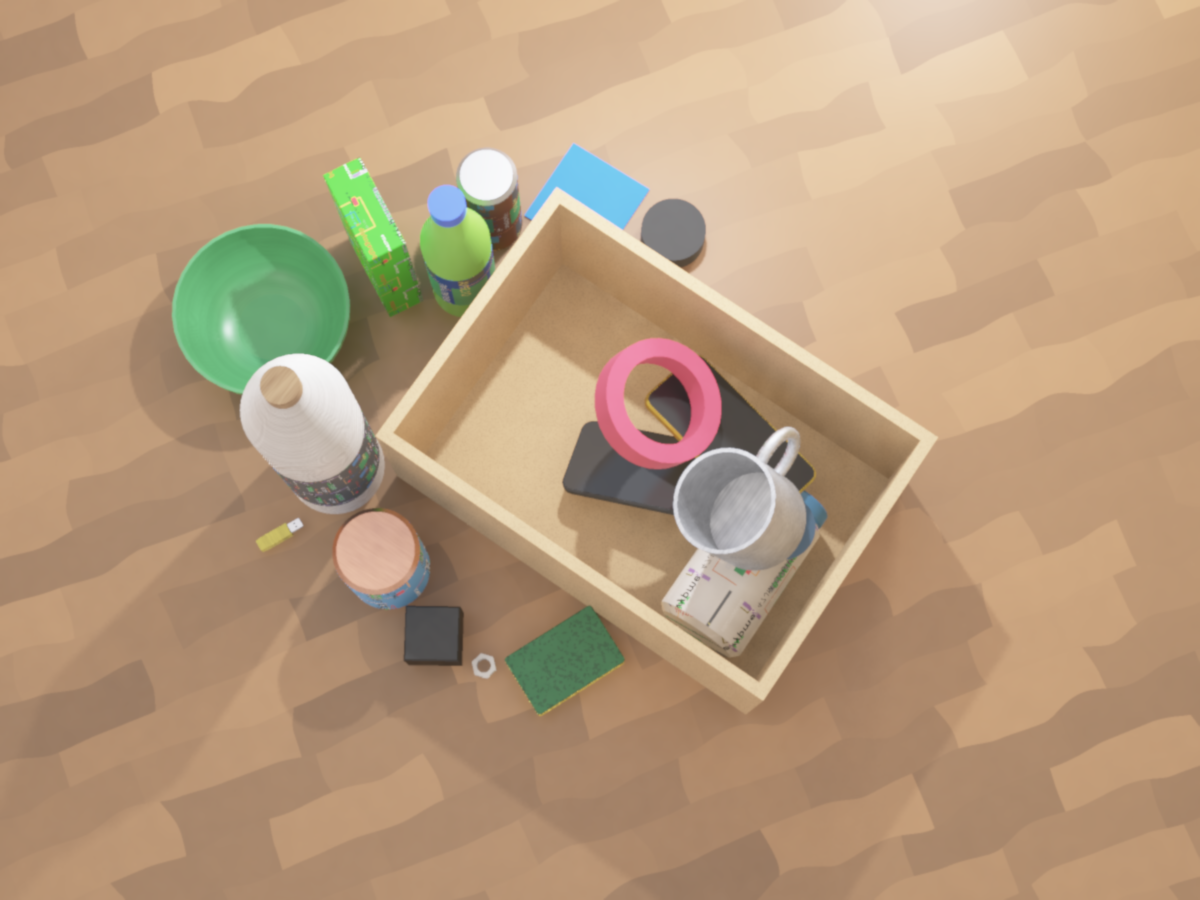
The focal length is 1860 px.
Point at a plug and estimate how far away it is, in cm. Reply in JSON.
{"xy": [278, 535], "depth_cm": 166.0}
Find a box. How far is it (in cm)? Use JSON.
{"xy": [374, 236], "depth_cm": 155.0}
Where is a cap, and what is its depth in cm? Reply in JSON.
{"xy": [674, 231], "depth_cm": 170.4}
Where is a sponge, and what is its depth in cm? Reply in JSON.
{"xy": [564, 660], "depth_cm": 162.4}
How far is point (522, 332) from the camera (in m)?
1.708
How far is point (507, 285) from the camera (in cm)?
156.9
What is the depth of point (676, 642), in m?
1.488
